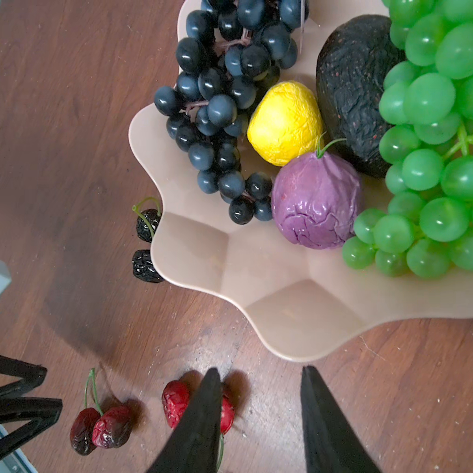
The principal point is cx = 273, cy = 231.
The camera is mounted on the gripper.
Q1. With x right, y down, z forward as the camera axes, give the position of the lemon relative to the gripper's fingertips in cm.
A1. (1.6, -11.2, 7.7)

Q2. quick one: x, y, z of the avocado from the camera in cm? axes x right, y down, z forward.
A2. (5.4, -9.2, 14.8)

